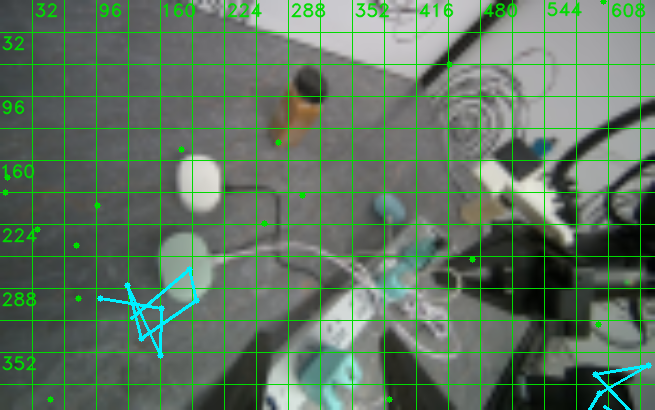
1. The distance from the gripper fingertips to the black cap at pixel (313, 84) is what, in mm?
About 260 mm
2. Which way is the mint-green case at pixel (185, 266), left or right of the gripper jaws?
Left
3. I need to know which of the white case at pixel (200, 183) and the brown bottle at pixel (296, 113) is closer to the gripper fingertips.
The white case
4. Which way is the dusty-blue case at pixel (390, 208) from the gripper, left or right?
Right
